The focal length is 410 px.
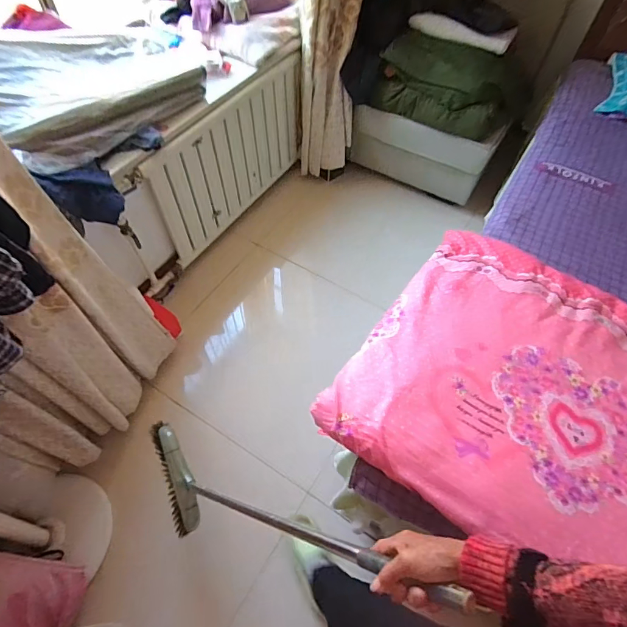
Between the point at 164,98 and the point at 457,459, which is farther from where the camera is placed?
the point at 164,98

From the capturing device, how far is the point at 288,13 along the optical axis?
1.638m

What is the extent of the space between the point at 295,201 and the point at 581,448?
164.0cm

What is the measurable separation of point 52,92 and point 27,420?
93.4 cm

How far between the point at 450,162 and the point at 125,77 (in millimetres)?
1339

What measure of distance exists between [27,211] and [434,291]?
0.975 m

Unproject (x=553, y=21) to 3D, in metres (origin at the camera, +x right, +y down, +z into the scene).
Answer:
(1.007, -1.224, 1.717)

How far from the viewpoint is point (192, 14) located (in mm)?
1594

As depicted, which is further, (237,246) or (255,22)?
(237,246)

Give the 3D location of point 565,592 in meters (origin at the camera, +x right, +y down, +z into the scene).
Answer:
(0.236, 0.261, 0.383)

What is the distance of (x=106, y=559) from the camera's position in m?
1.208

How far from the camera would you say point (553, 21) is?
1716 mm

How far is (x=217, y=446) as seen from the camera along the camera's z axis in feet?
4.507

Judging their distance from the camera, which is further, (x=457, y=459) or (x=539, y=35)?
(x=539, y=35)

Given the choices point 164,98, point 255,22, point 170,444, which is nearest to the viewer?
point 170,444

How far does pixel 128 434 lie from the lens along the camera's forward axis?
1355 mm

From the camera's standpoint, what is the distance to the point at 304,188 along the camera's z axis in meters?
2.093

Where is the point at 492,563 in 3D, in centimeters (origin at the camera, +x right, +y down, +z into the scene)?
(18.7, 26.3, 42.9)

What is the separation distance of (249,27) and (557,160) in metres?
1.253

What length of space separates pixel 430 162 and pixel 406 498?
1.556 m

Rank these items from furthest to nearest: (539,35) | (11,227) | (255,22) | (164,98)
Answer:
1. (539,35)
2. (255,22)
3. (164,98)
4. (11,227)

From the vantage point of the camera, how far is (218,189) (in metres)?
1.706

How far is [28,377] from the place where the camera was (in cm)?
102.5
